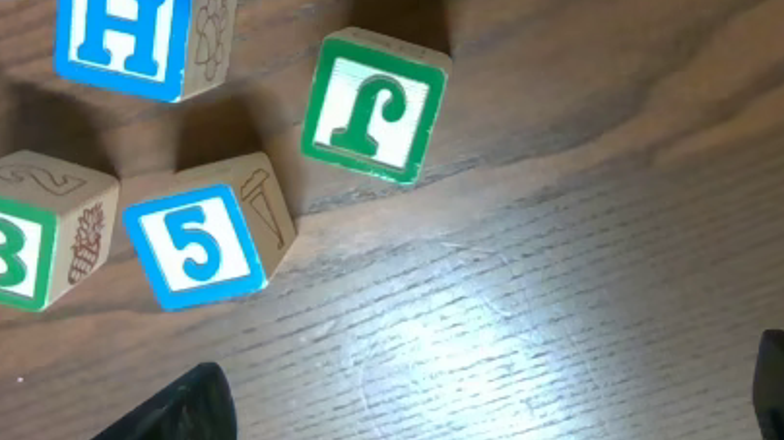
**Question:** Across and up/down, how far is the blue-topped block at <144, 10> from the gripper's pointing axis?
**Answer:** Left: 7.5 cm, up: 4.5 cm.

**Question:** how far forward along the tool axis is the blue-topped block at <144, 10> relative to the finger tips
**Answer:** 7.2 cm.

